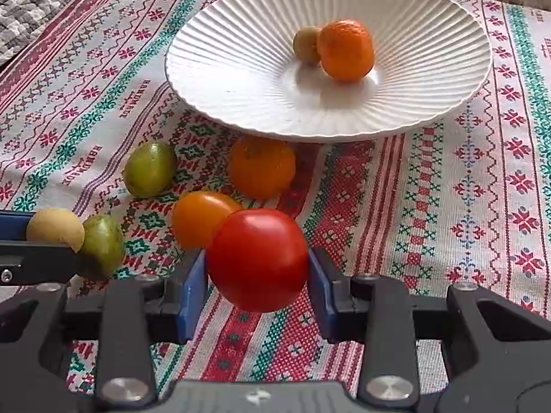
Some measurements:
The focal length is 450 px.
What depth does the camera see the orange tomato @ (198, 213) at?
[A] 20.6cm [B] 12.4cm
[A]
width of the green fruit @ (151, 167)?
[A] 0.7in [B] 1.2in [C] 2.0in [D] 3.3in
[B]
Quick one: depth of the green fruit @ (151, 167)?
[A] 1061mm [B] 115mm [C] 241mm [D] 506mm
[C]
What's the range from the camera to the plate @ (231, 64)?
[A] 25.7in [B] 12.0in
[B]
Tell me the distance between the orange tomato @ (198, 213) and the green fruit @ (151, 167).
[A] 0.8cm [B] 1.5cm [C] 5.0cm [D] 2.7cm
[C]
